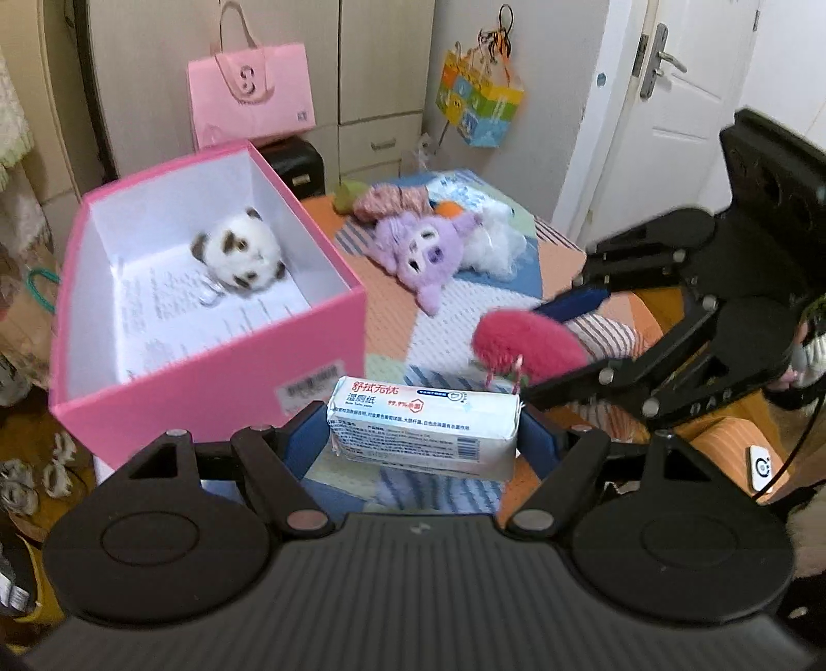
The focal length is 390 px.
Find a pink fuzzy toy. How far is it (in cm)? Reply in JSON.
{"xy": [531, 346], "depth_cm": 18.8}
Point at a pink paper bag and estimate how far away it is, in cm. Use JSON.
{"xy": [251, 94], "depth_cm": 78.8}
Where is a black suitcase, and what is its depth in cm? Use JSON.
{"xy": [297, 161], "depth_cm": 90.5}
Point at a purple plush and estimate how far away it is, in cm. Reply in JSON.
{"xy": [423, 250], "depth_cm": 36.7}
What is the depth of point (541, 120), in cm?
87.9
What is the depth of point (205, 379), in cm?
18.8
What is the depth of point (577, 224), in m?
1.060
